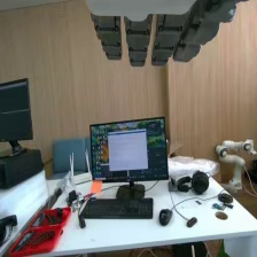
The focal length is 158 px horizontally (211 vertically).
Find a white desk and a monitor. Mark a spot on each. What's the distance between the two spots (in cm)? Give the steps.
White desk: at (123, 238), depth ≈ 77.6 cm
Monitor: at (128, 150), depth ≈ 108.6 cm
Difference in the image plane ≈ 29.4 cm
Depth difference = 108.6 - 77.6 = 31.0 cm
Distance = √(difference in the image plane² + depth difference²) = √(29.4² + 31.0²) = 42.7 cm
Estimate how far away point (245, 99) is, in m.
2.525
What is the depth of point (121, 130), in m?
1.096
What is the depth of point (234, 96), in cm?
251.0
